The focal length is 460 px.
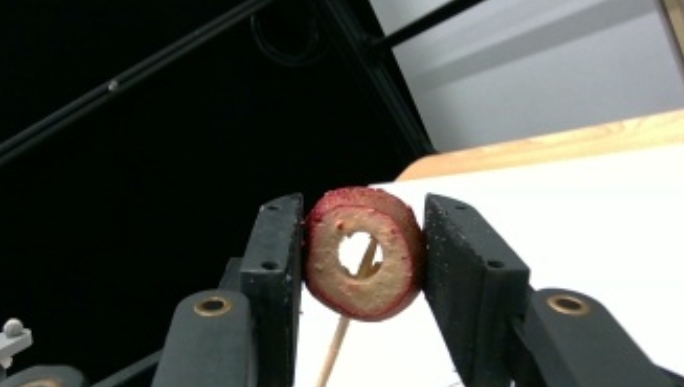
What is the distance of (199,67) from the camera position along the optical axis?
51.89 inches

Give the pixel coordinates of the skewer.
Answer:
(327,367)

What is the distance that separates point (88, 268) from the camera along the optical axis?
1.116 meters

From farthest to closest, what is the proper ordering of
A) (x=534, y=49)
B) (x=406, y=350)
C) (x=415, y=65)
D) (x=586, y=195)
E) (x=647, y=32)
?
1. (x=415, y=65)
2. (x=534, y=49)
3. (x=647, y=32)
4. (x=586, y=195)
5. (x=406, y=350)

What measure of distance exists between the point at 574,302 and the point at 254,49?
147.0 cm

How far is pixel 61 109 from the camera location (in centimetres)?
107.9

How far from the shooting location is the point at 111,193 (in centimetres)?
115.7

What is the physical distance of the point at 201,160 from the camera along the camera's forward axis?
1302mm

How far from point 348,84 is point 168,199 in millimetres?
703

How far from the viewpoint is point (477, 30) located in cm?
156.0

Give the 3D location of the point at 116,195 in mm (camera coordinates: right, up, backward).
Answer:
(-591, -6, -1163)

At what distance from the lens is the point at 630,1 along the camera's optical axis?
1262 mm

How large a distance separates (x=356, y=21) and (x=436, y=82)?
46.1 centimetres

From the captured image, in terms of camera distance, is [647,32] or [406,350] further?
[647,32]

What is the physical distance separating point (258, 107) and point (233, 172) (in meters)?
0.223

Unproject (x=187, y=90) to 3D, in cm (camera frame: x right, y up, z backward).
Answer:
(-44.4, 29.3, -129.0)

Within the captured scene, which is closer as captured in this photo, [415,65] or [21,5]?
[21,5]

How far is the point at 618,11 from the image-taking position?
129.0cm
